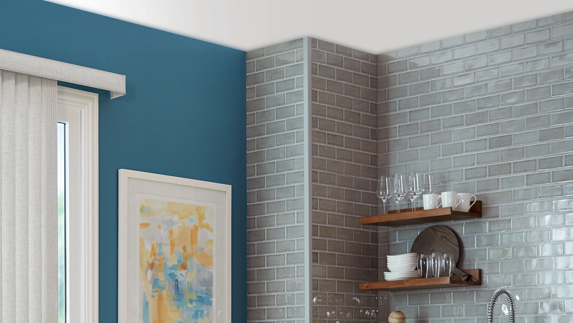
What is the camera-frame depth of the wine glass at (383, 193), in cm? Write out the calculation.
Opposite edges: (382, 176), (385, 213)
Actual size parallel to the image plane ≈ 21.3 cm
Apparent size = √((385 − 382)² + (213 − 176)²) = 37 px
Focal length ≈ 1030 px
Depth = focal length × actual size / apparent size = 1030 × 21.3 / 37 = 592.9 cm
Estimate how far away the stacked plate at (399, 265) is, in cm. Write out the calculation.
Opposite edges: (383, 272), (419, 272)
Actual size parallel to the image plane ≈ 19.8 cm
Apparent size = 419 − 383 = 36 px
Depth = focal length × actual size / apparent size = 1030 × 19.8 / 36 = 566.5 cm
